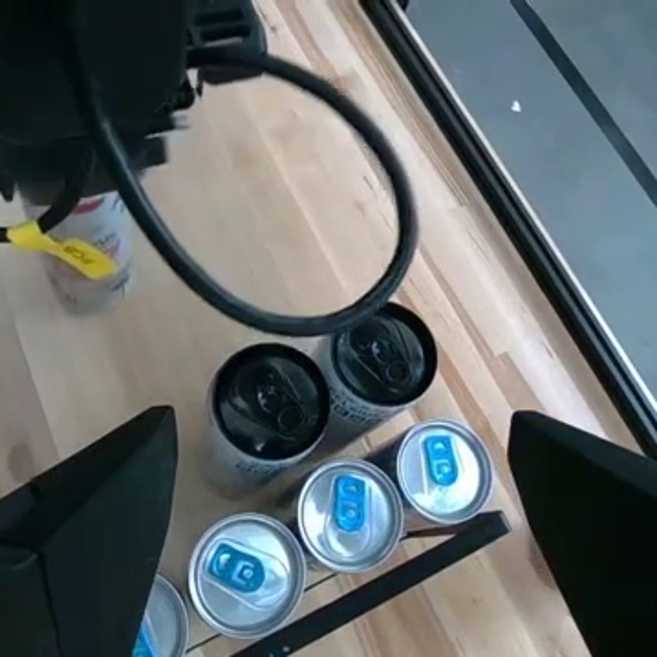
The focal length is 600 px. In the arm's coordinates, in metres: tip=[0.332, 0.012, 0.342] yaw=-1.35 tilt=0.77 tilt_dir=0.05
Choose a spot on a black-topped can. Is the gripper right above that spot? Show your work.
Black-topped can: at (268, 390)
Spot straight below the gripper: (262, 516)
Gap right in the picture ≈ -0.001 m
Gap up in the picture ≈ 0.052 m
Picture right, in the arm's axes = (cos(yaw), sin(yaw)) = (cos(-1.35), sin(-1.35)) = (0.219, -0.976)
Picture up, in the arm's axes = (-sin(yaw), cos(yaw)) = (0.976, 0.219)
Move = gap right × picture right + gap up × picture up = -0.001 × (0.219, -0.976) + 0.052 × (0.976, 0.219) = (0.051, 0.012) m
New position = tip + move = (0.332, 0.012) + (0.051, 0.012) = (0.383, 0.024) m
Length of the move = √(0.051² + 0.012²) = 0.052 m
Lined up (within 0.02 m)? 0.052 ≥ 0.02, so no
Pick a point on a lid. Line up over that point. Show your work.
Lid: at (350, 515)
Spot straight below the gripper: (262, 516)
Gap right in the picture ≈ 0.041 m
Gap up in the picture ≈ 0.001 m
Picture right, in the arm's axes = (cos(yaw), sin(yaw)) = (cos(-1.35), sin(-1.35)) = (0.219, -0.976)
Picture up, in the arm's axes = (-sin(yaw), cos(yaw)) = (0.976, 0.219)
Move = gap right × picture right + gap up × picture up = 0.041 × (0.219, -0.976) + 0.001 × (0.976, 0.219) = (0.010, -0.040) m
New position = tip + move = (0.332, 0.012) + (0.010, -0.040) = (0.342, -0.028) m
Length of the move = √(0.010² + (-0.040)²) = 0.041 m
Lined up before the move (within 0.02 m)? 0.041 ≥ 0.02, so no
